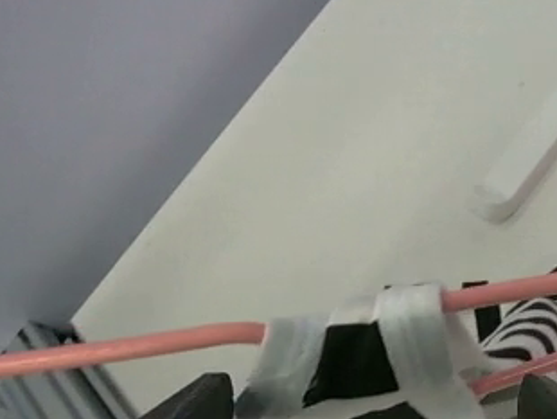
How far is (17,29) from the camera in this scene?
634 millimetres

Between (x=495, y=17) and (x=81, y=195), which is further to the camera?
(x=81, y=195)

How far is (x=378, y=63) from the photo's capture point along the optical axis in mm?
668

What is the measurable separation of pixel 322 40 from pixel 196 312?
0.294m

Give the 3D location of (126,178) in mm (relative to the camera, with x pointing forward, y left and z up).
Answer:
(759, 153, 29)

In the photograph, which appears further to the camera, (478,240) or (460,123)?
(460,123)

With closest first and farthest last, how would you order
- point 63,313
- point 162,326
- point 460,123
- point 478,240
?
point 478,240, point 460,123, point 162,326, point 63,313

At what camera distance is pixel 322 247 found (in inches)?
23.92

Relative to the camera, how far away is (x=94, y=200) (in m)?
0.752

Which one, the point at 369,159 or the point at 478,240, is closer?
the point at 478,240

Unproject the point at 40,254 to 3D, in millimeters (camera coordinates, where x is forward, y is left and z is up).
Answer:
(745, 236, -48)

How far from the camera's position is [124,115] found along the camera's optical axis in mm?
726

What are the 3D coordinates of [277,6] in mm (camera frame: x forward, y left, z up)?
(767, -2, 208)

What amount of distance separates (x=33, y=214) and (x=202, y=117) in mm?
194

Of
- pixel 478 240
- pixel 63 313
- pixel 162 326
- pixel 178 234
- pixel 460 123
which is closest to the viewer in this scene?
pixel 478 240

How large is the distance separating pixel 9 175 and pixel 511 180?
0.450 meters

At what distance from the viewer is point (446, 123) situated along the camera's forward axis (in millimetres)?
595

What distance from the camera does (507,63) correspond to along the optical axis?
0.590 metres

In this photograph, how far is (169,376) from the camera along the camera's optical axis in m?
0.638

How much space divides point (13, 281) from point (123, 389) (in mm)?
170

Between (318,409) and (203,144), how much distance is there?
0.644m

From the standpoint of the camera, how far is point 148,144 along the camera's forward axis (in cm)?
75.5

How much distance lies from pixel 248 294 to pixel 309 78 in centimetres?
22.4
